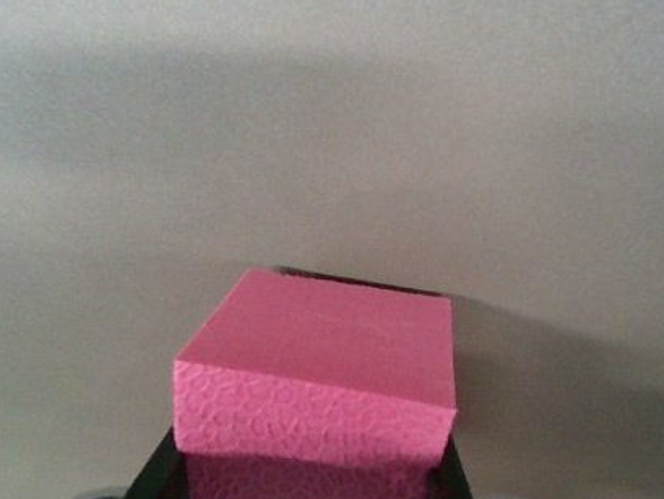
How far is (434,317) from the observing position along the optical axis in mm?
167

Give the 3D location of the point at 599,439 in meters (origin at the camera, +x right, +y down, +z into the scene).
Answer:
(0.082, 0.058, 0.190)

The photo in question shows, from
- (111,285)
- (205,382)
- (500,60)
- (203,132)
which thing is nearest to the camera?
(205,382)

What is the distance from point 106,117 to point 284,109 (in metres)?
0.06

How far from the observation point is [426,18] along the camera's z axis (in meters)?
0.16

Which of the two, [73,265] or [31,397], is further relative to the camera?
[31,397]

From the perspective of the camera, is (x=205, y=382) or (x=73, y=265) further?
(x=73, y=265)

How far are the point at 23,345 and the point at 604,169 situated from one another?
0.20m

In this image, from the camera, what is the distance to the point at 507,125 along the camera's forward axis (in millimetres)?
164

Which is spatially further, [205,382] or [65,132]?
[65,132]

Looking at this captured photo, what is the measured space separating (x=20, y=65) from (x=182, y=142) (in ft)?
0.18

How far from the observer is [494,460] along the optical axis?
201 millimetres

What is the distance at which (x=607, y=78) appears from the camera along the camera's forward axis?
0.507 feet

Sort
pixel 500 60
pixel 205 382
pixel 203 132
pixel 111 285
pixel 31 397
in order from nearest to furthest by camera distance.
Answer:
pixel 205 382 < pixel 500 60 < pixel 203 132 < pixel 111 285 < pixel 31 397

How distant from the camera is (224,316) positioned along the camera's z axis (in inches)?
6.03

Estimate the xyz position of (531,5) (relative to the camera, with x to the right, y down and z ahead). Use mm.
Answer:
(49, -60, 152)

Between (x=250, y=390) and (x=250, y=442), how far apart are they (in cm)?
1.3

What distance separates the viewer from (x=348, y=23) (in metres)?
0.16

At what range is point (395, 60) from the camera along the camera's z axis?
0.16m

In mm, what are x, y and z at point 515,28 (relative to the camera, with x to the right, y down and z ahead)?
(46, -55, 155)

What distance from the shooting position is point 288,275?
0.18 m

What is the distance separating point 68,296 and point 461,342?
130 millimetres

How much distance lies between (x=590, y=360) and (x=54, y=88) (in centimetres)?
17.7
